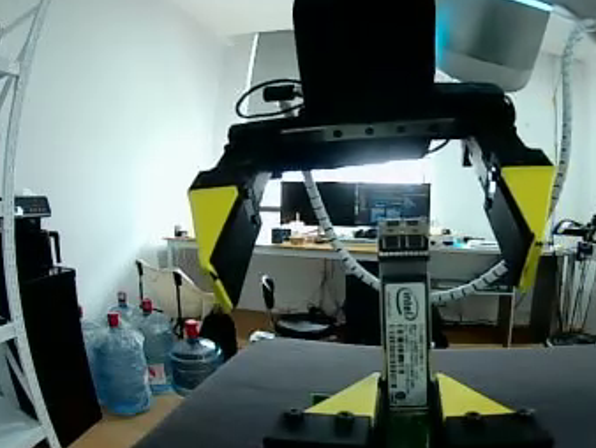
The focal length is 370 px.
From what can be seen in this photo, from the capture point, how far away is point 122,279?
7.553ft

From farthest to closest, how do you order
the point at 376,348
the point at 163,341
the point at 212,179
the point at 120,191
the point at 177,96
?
1. the point at 177,96
2. the point at 120,191
3. the point at 163,341
4. the point at 376,348
5. the point at 212,179

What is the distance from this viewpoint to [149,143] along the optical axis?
2.514 meters

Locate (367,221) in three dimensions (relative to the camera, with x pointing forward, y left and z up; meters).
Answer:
(2.770, -0.525, 0.020)

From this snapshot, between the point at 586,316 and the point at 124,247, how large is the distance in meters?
3.096

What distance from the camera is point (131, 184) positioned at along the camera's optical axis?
238.6cm

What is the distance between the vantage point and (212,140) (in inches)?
130.78

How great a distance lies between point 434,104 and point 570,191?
9.915 feet

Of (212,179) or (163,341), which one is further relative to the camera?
(163,341)

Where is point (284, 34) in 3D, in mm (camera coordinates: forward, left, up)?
(3132, 220, 1729)

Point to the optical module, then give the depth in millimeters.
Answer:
(406, 309), 98 millimeters

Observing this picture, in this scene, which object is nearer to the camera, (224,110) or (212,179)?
(212,179)

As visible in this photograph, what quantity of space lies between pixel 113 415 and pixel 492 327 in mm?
2735

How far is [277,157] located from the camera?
0.583 ft

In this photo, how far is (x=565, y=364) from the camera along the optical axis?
0.453 meters

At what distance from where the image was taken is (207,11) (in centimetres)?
269.8

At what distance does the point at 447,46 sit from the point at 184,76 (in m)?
2.915

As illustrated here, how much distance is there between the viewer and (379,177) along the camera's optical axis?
2902 mm
